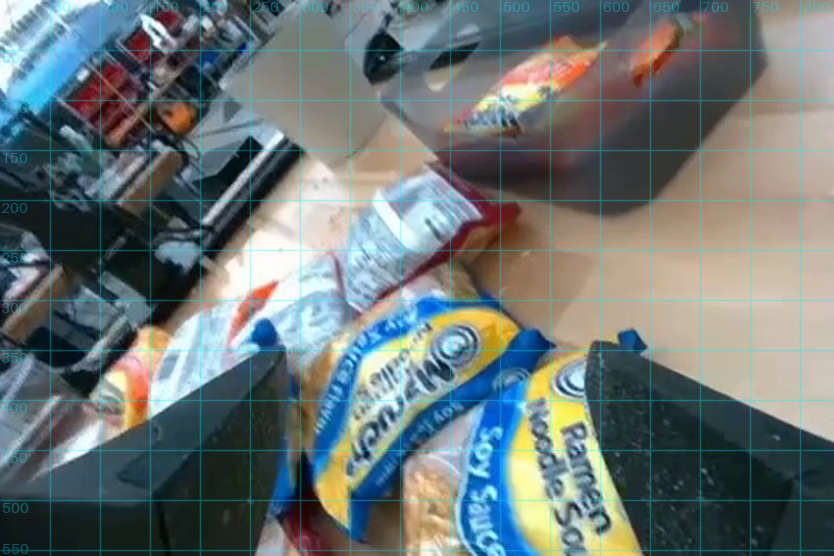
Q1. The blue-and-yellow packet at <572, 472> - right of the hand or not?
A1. Yep

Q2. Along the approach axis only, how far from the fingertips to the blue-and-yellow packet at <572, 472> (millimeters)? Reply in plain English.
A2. The remaining forward travel before the fingers are even with the blue-and-yellow packet at <572, 472> is 46 millimetres.

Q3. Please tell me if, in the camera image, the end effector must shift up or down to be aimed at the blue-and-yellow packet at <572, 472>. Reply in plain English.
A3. To be aimed dead at the blue-and-yellow packet at <572, 472>, I should move in my camera view down.

